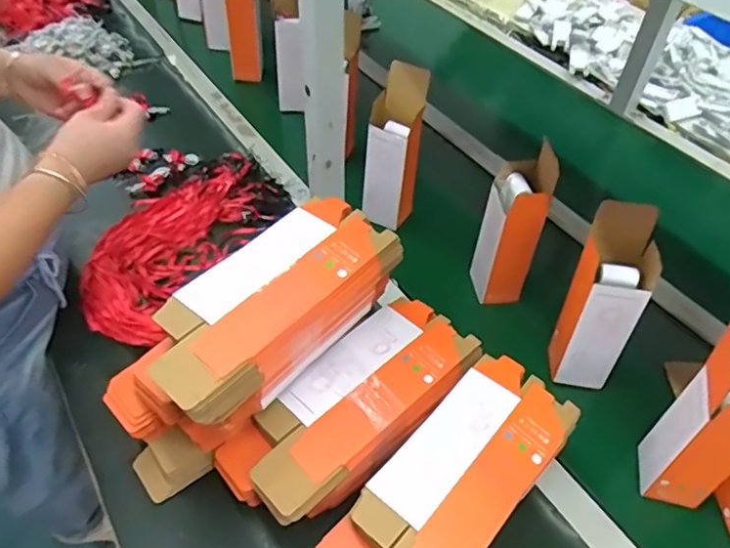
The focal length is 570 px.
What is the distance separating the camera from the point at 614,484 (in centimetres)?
77.2

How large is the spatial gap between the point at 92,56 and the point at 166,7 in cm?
41.0

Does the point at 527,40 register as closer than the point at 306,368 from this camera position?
No

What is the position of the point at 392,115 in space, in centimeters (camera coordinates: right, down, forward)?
(4.0, -22.8, 82.6)

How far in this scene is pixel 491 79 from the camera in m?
1.841

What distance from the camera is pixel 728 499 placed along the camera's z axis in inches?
24.03

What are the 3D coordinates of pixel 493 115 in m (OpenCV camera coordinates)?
(0.416, -0.514, 1.853)

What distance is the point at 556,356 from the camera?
71.9 cm

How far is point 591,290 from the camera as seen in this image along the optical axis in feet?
2.046

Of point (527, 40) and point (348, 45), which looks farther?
point (527, 40)

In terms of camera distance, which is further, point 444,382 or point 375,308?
point 375,308

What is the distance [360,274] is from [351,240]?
4.1 centimetres

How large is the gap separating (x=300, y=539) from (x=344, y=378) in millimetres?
169

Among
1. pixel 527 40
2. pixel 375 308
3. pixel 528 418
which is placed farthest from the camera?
pixel 527 40

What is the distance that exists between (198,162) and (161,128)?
0.557ft

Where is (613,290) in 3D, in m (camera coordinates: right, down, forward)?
(0.271, 0.018, 0.623)

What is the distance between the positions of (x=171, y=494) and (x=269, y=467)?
0.136 metres

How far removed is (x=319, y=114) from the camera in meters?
0.767

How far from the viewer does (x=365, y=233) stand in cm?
62.2

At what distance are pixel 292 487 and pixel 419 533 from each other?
12.4cm

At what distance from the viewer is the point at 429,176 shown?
1147 mm

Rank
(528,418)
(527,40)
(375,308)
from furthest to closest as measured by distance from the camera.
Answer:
(527,40)
(375,308)
(528,418)

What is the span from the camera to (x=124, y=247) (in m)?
0.840
